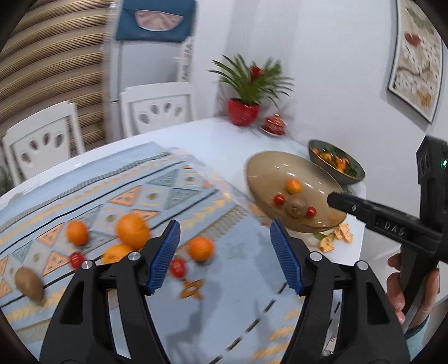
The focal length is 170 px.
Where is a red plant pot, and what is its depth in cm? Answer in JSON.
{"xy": [241, 114], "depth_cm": 73.6}
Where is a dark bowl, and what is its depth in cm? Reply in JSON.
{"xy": [343, 178], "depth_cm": 47.2}
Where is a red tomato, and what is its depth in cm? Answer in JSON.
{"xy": [178, 267], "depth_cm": 21.8}
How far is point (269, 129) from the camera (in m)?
0.738
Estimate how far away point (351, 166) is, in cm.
53.5
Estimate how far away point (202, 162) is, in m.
0.469
